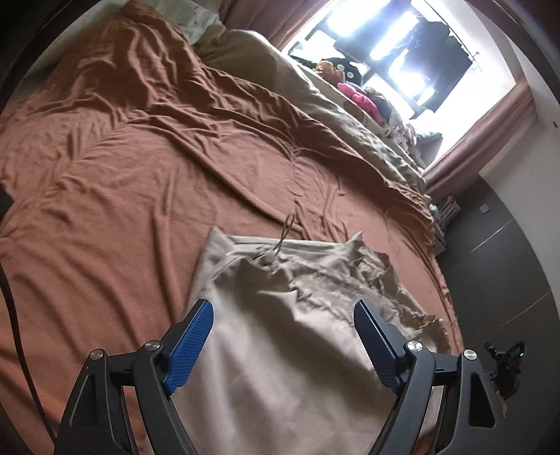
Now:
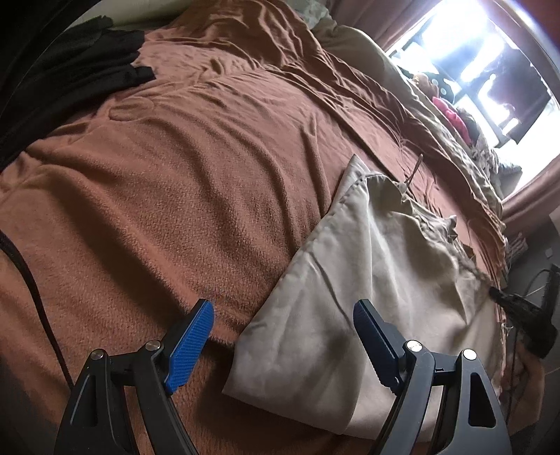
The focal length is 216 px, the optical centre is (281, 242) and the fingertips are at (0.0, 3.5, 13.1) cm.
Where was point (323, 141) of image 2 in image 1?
[179, 217]
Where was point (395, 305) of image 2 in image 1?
[263, 410]
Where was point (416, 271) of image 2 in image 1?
[288, 358]
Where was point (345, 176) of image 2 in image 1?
[199, 266]
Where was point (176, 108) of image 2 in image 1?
[31, 249]
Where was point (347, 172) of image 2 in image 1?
[201, 260]
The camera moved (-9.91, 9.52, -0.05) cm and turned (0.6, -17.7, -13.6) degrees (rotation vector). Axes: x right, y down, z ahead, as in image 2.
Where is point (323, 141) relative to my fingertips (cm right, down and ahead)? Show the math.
In image 1: (179, 217)
Lens distortion: too large to triangulate
Estimated depth ≈ 28.4 cm
Right of the camera ≈ 6.1 cm
Down from the camera ≈ -14.7 cm
Offset = (right, down, depth) - fingertips = (6.1, -14.7, 28.4) - (0.0, 3.5, 13.1) = (6.1, -18.2, 15.3) cm
Between the fingers? no
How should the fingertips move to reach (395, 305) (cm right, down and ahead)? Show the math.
In image 1: (263, 410)
Lens distortion: too large to triangulate
Estimated depth ≈ 15.9 cm
Right of the camera ≈ 9.7 cm
Down from the camera ≈ 5.3 cm
Offset = (right, down, depth) - fingertips = (9.7, 5.3, 15.9) - (0.0, 3.5, 13.1) = (9.7, 1.8, 2.8) cm
Between the fingers? no
